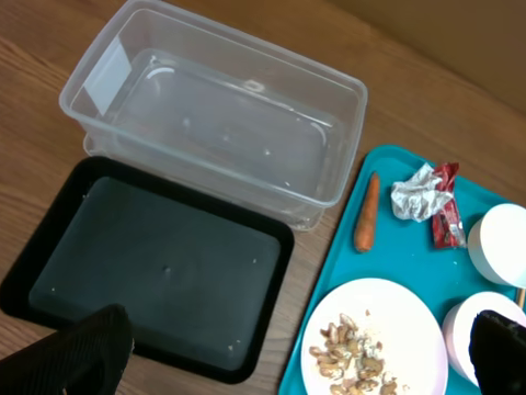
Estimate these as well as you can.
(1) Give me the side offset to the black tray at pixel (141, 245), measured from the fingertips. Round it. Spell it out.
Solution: left: nineteen centimetres
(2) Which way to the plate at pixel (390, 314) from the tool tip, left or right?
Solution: right
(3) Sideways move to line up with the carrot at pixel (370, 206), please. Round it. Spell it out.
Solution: right: nine centimetres
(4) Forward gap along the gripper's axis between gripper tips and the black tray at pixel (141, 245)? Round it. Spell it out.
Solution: twenty-nine centimetres
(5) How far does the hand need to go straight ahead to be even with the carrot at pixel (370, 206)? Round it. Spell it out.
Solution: thirty-seven centimetres
